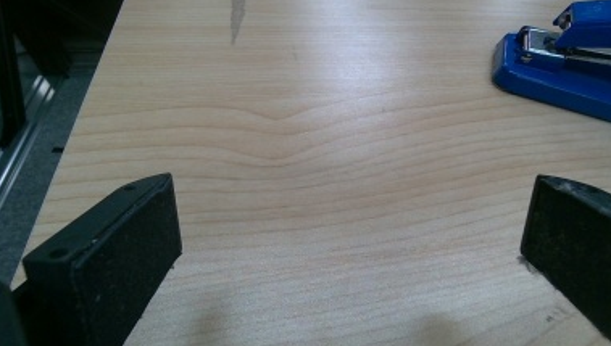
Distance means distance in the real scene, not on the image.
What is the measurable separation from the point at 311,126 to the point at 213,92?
5.4cm

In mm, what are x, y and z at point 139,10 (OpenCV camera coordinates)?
(-106, -104, 227)

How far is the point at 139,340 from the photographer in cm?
10.4

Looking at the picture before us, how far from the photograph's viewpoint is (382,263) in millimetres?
121

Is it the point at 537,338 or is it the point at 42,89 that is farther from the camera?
the point at 42,89

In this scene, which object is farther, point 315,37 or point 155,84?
point 315,37

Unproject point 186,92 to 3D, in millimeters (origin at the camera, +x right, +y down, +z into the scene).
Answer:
(-59, -40, 177)

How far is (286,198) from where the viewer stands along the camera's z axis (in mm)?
138

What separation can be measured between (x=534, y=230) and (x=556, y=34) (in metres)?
0.158

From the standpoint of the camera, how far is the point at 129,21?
0.217 metres

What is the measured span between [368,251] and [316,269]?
20 millimetres

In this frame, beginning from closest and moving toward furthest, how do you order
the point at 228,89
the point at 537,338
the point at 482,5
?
the point at 537,338 < the point at 228,89 < the point at 482,5

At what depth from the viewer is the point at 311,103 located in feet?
0.569

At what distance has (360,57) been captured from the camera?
0.200 meters

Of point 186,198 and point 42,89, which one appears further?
point 42,89

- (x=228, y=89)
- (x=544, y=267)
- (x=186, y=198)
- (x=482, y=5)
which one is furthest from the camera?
(x=482, y=5)

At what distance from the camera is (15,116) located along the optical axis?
3.550 feet

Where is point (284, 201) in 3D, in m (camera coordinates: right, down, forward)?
(-0.008, 0.011, 0.137)

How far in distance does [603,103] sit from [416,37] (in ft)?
0.342

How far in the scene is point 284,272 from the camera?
0.389 ft

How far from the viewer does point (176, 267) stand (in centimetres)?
11.9

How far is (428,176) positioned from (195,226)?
95 millimetres

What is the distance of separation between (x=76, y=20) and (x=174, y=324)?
54.11 inches
